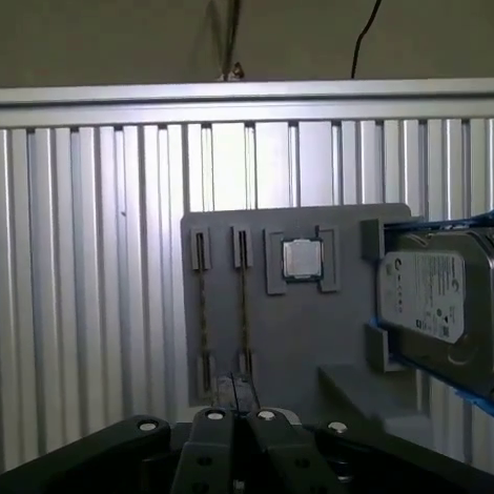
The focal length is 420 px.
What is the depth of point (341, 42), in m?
1.055
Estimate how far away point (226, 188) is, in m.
0.374
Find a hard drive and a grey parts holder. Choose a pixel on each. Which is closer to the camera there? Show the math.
Hard drive: pixel (451, 315), depth ≈ 26.4 cm
Grey parts holder: pixel (281, 300), depth ≈ 36.9 cm
Comparison: 26.4 < 36.9
Closer to the camera: hard drive
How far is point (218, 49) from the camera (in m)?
1.044
